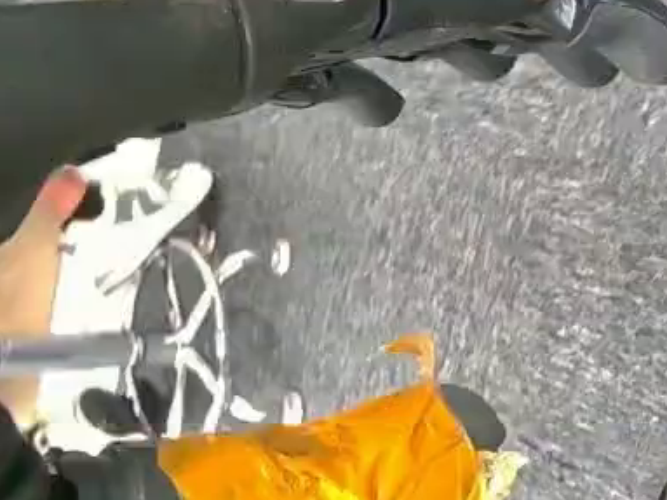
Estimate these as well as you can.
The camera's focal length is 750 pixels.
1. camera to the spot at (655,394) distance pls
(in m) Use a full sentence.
The spot at (655,394) is at a depth of 0.545 meters.
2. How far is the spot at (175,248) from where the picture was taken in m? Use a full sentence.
The z-distance from the camera to the spot at (175,248) is 1.011 meters.
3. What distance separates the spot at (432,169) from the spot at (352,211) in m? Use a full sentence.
The distance separating the spot at (432,169) and the spot at (352,211) is roughly 0.125 meters.
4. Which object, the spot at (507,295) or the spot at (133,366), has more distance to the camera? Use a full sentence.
Between the spot at (133,366) and the spot at (507,295), the one that lies farther from the camera is the spot at (133,366).
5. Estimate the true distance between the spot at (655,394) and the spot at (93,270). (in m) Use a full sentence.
distance from the spot at (655,394) to the spot at (93,270) is roughly 0.715 meters
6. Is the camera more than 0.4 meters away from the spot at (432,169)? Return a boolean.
True
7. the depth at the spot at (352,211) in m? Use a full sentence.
The picture puts the spot at (352,211) at a depth of 0.836 meters.
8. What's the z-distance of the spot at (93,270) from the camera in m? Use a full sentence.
Seen from the camera, the spot at (93,270) lies at a depth of 1.007 meters.
